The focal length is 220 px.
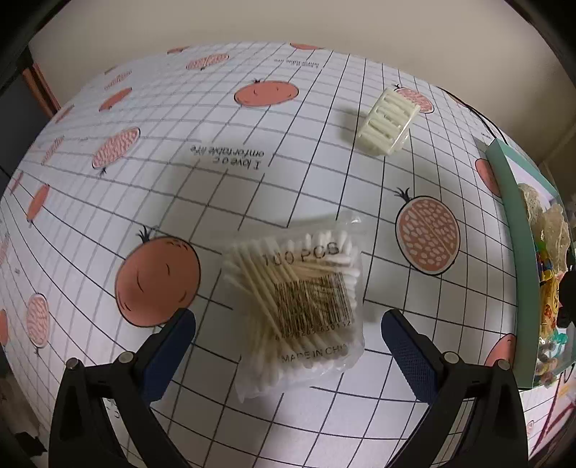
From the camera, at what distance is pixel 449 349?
111mm

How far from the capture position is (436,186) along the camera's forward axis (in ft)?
0.520

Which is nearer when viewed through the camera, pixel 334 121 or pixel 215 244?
pixel 215 244

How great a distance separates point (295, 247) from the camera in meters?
0.110

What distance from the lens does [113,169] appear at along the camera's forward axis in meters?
0.162

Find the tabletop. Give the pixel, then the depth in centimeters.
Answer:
(252,202), 14.7 centimeters

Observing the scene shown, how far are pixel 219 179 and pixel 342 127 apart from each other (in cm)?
12.0

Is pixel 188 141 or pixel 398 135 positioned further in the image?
pixel 188 141

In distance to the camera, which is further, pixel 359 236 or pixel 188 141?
pixel 188 141

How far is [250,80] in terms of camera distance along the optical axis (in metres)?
0.211

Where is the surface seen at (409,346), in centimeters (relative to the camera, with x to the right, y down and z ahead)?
(5.2, 4.2, 7.7)

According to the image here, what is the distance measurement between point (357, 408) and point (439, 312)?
83 millimetres

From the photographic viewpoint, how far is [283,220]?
0.142m

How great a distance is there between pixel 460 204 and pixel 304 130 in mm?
158

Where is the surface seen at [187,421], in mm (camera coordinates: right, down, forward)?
(-61, 107, 95)

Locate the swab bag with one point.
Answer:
(298, 309)

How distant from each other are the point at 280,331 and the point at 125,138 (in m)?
0.257

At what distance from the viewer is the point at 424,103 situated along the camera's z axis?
0.214 meters

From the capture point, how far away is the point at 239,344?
0.377ft
